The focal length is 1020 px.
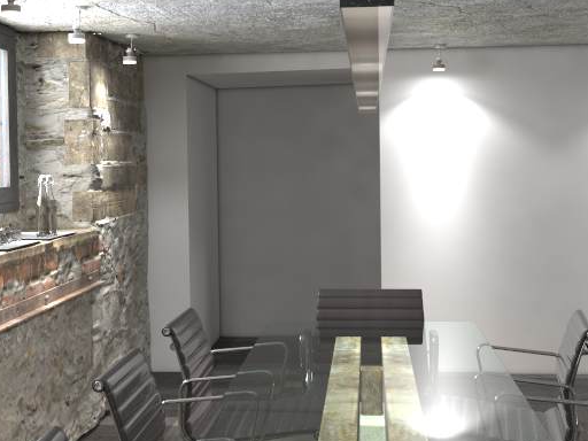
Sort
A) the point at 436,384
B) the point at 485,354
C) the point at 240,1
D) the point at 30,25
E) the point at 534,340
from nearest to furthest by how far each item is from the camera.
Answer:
the point at 436,384
the point at 485,354
the point at 240,1
the point at 30,25
the point at 534,340

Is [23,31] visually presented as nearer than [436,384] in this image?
No

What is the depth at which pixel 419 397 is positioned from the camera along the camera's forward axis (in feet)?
10.1

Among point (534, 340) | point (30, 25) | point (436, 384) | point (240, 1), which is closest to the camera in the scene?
point (436, 384)

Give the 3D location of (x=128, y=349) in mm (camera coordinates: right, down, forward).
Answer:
(-1023, 795, 6274)

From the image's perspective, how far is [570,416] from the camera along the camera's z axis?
11.6 ft

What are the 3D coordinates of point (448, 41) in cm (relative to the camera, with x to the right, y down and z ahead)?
(96, -111, 634)

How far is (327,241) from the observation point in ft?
26.8

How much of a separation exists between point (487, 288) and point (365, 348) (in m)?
3.04

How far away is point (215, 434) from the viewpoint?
2.69m

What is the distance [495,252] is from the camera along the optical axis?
6.74m

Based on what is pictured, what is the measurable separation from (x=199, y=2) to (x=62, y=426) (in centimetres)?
213

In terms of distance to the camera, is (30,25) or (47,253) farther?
(30,25)

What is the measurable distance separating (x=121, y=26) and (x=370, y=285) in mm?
3560

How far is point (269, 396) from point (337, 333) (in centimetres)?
114

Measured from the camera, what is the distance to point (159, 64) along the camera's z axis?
22.4 feet

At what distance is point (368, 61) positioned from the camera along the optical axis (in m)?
2.09

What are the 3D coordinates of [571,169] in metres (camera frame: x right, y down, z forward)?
(1.80, -0.33, 6.67)

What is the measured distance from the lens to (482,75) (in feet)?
21.9

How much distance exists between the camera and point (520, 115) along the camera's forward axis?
667cm

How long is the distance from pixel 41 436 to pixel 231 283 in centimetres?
605

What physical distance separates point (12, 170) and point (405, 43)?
101 inches

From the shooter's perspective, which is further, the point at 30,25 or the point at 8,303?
the point at 30,25
